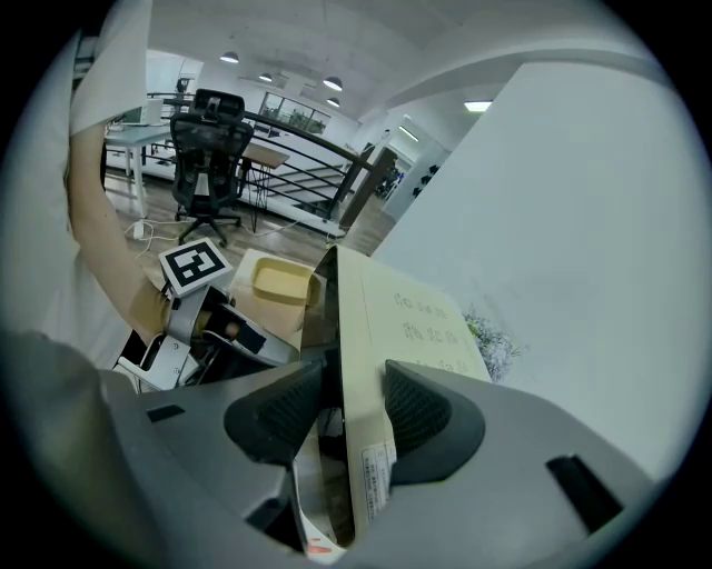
Between point (408, 250) and point (284, 345), what's closest to the camera? Answer in a sentence. Point (284, 345) is in front.
I need to know: is point (427, 133) over 200 centimeters from the camera? Reply YES or NO. YES
From the camera, how far is point (350, 153)? Tell me briefly. About 154.1 centimeters.
How far does point (337, 296) lie from the point of view of this shot? Tell me briefly. 12.3 centimeters or so.
